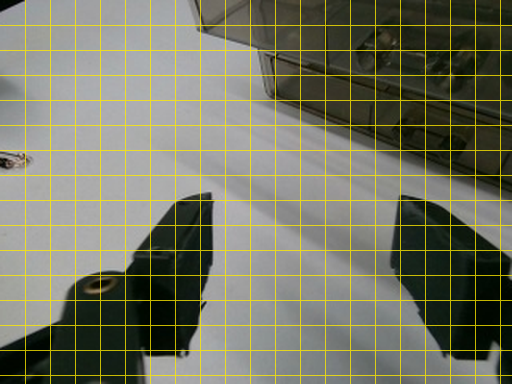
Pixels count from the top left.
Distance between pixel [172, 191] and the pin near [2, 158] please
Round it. approx 15 cm
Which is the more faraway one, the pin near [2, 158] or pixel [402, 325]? That would be the pin near [2, 158].
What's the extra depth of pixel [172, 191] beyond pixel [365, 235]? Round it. Looks like 5 cm.
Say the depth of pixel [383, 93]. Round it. Approximately 18 cm.
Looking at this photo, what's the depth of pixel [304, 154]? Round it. Maybe 21 cm.
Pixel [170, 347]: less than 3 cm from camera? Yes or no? no
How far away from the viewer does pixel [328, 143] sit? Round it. That's 21 cm.
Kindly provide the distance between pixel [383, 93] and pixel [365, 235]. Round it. About 8 cm apart.
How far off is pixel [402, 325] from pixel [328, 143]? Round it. Around 11 cm.
